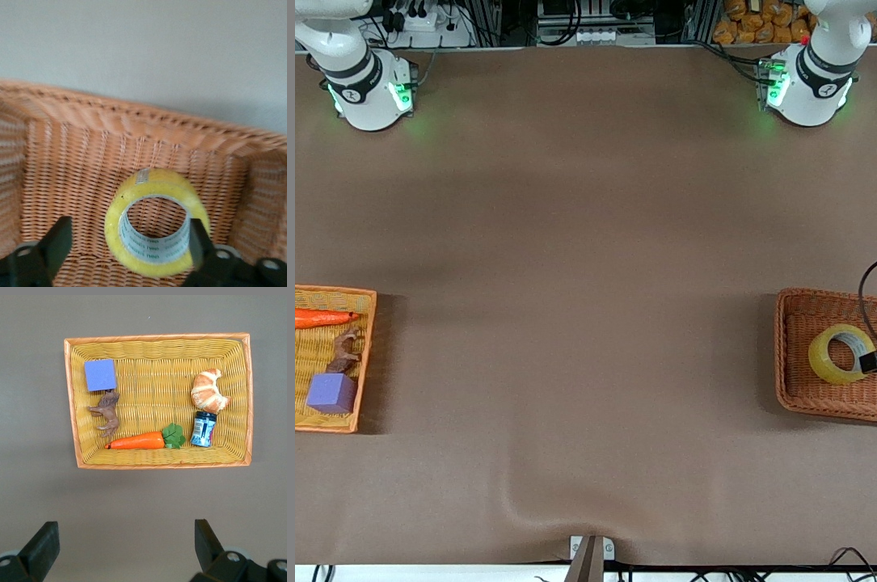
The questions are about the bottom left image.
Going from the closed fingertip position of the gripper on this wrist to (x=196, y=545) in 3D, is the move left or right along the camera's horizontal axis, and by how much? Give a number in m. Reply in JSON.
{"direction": "right", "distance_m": 0.044}

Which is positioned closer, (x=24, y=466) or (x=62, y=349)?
(x=62, y=349)

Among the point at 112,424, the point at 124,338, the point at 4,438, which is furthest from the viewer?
the point at 4,438

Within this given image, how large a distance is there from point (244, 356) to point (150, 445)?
281 mm

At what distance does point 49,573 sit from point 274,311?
86.9cm

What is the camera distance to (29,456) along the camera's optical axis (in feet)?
1.916

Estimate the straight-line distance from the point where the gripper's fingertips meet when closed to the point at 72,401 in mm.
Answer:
388

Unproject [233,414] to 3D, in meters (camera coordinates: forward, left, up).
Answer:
(0.537, -0.211, 0.056)

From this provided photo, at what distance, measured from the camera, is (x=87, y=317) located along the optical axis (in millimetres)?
540

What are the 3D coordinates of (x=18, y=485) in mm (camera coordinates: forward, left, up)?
(594, 324, -122)

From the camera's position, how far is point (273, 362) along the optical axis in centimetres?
54.5

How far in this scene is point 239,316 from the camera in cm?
53.4

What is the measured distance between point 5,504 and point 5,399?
0.891 ft

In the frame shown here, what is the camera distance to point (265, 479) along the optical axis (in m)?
0.580

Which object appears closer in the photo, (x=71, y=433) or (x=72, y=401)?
(x=72, y=401)

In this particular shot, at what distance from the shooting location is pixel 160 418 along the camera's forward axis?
1.836 feet

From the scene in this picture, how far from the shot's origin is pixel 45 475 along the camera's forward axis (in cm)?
58.9

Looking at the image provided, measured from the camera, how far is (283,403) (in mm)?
556

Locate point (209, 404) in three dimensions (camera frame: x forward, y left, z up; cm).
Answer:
(51.2, -14.5, 7.6)

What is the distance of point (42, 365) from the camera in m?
0.556

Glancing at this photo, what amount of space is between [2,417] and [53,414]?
0.421 ft

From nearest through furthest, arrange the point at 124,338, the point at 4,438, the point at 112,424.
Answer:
the point at 124,338 → the point at 112,424 → the point at 4,438

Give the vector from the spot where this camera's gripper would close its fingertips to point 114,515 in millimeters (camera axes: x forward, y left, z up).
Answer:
(435, 64, -139)

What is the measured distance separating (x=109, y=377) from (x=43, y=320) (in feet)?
0.756

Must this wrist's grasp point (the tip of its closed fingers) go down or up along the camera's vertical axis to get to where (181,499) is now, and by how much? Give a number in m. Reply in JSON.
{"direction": "down", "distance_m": 0.095}

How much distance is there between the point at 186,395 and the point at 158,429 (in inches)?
4.13

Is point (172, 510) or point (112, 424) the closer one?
point (112, 424)
